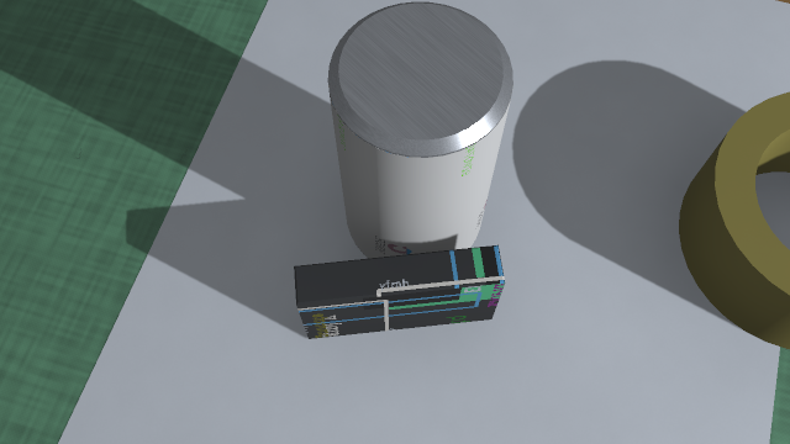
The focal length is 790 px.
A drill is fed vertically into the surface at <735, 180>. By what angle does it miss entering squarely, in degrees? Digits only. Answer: 0
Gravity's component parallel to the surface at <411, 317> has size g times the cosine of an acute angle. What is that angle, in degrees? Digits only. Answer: 0
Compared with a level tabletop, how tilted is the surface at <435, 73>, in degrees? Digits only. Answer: 0
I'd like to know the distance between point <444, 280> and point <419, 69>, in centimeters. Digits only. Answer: 8.9
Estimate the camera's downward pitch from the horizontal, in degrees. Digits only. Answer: 66
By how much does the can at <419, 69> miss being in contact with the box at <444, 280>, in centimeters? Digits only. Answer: 0.7
